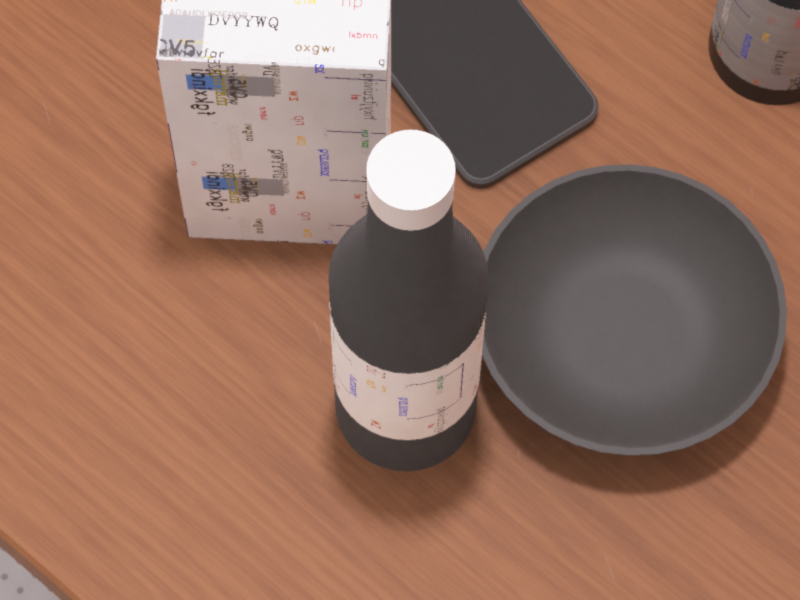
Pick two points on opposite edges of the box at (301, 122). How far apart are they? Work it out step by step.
Real span ≈ 8.8 cm
Edge pixels: (168, 122), (390, 122)
Span in the image = 390 − 168 = 222 px
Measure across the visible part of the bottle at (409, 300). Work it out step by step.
Real span ≈ 5.8 cm
Edge pixels: (329, 294), (485, 307)
Span in the image = √((485 − 329)² + (307 − 294)²) = 157 px
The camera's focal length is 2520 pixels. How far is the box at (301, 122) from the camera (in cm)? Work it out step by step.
Depth = focal length × real span ÷ span in the image = 2520 × 8.8 ÷ 222 = 99.9 cm
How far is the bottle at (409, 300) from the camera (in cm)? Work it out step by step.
Depth = focal length × real span ÷ span in the image = 2520 × 5.8 ÷ 157 = 93.1 cm
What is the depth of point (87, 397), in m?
1.071
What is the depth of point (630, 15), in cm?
114.3
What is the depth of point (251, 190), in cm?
105.1
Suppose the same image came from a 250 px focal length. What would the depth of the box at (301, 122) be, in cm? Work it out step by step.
Depth = focal length × real span ÷ span in the image = 250 × 8.8 ÷ 222 = 9.9 cm
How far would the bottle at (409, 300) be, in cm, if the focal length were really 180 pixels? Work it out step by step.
Depth = focal length × real span ÷ span in the image = 180 × 5.8 ÷ 157 = 6.6 cm
